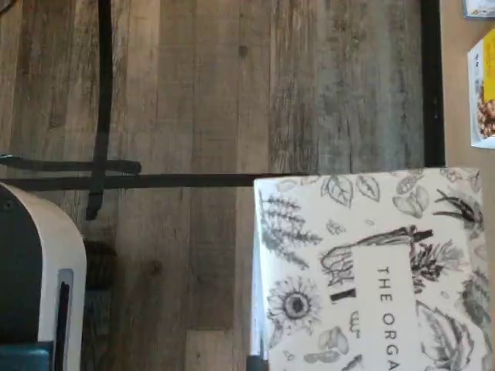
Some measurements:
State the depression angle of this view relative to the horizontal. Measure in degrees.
79
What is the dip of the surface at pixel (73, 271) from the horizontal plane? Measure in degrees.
90
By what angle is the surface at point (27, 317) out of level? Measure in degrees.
4
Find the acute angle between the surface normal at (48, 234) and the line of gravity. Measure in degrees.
89
